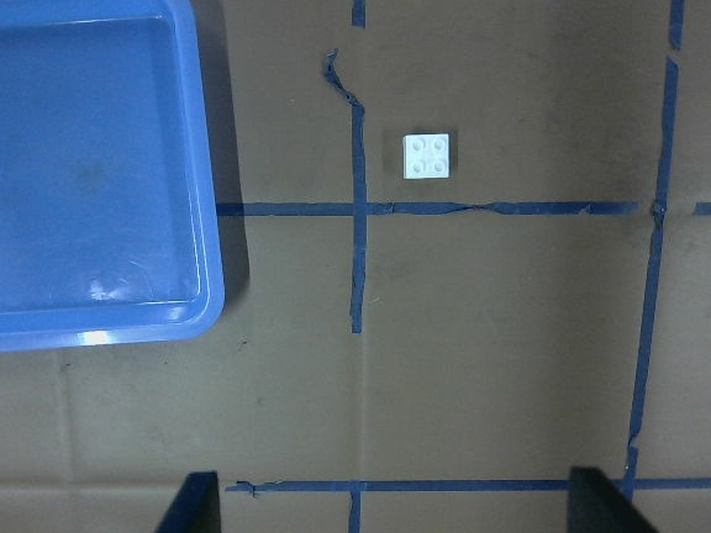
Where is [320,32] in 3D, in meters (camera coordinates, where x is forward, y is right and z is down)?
(0.425, -0.026, -0.172)

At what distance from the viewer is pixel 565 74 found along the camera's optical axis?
43.4 centimetres

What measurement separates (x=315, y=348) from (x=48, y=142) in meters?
0.260

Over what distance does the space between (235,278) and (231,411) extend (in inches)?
4.48

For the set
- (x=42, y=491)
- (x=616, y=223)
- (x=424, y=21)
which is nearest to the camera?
(x=424, y=21)

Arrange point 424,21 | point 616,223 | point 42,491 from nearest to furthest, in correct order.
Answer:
point 424,21 < point 616,223 < point 42,491

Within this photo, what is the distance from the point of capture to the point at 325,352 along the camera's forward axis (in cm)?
46.9

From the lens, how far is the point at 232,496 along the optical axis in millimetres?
490

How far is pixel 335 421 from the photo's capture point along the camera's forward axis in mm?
480

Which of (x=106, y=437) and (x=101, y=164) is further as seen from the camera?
(x=106, y=437)

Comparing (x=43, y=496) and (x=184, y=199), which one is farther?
(x=43, y=496)

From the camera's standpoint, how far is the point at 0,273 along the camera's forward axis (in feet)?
1.481

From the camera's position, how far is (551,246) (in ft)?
1.498

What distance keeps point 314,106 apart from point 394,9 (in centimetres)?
9.1

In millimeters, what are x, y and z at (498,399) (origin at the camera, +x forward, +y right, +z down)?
(479, 119, 111)

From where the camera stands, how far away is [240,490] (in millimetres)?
490

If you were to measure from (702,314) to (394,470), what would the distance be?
0.285 meters

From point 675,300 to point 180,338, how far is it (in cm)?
39.3

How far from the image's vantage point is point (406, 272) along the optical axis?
0.458m

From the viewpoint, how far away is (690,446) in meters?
0.490

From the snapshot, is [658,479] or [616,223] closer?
[616,223]

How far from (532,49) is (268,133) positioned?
207mm

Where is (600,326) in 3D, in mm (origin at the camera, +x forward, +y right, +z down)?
(469, 199, 49)
